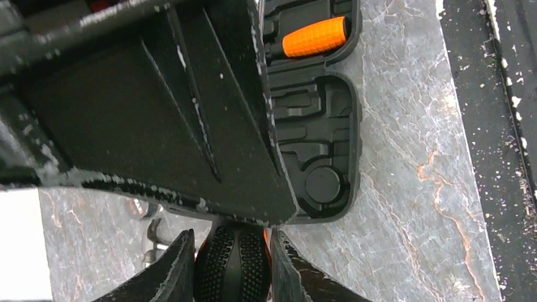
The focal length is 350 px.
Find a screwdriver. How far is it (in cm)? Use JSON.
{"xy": [315, 38], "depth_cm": 32.9}
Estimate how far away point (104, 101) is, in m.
0.083
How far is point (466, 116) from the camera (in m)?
0.294
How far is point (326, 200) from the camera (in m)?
0.342
